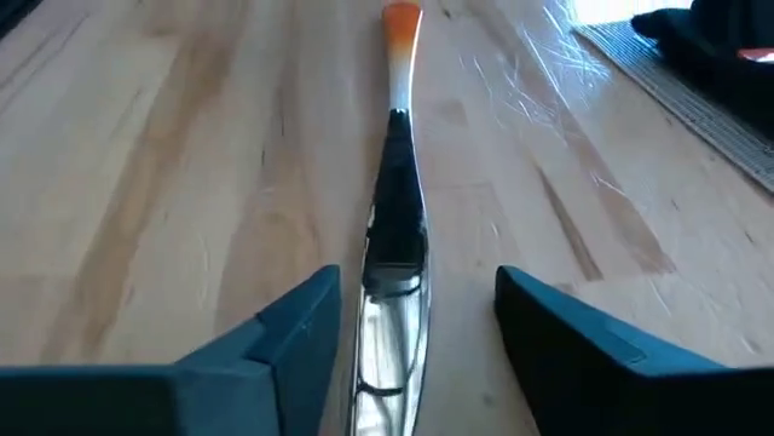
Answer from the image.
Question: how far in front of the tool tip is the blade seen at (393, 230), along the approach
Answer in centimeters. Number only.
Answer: 1.2

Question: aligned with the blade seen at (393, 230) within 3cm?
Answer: Yep.

